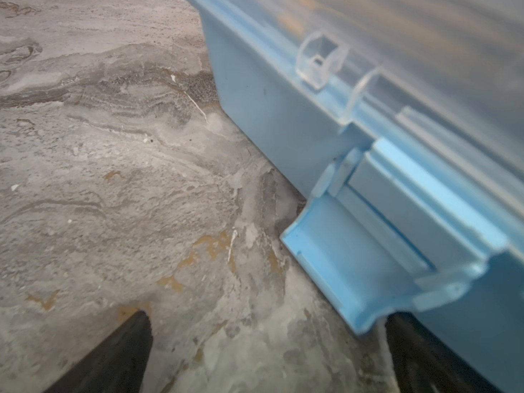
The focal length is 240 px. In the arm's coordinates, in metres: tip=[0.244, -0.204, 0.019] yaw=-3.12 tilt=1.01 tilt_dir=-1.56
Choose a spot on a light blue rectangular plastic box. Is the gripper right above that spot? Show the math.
Light blue rectangular plastic box: pixel (471, 212)
Where the gripper would land: (265, 326)
Gap right in the picture: about 0.047 m
Gap up in the picture: about 0.018 m
Picture right, in the arm's axes = (cos(yaw), sin(yaw)) = (cos(-3.12), sin(-3.12)) = (-1.000, -0.022)
Picture up, in the arm's axes = (-sin(yaw), cos(yaw)) = (0.022, -1.000)
Move = gap right * picture right + gap up * picture up = 0.047 * (-1.000, -0.022) + 0.018 * (0.022, -1.000) = (-0.047, -0.019) m
Goal = tip + move = (0.244, -0.204) + (-0.047, -0.019) = (0.197, -0.223) m
Length of the move = sqrt((-0.047)^2 + (-0.019)^2) = 0.051 m
Lined up (within 0.02 m)? 0.051 >= 0.02, so no
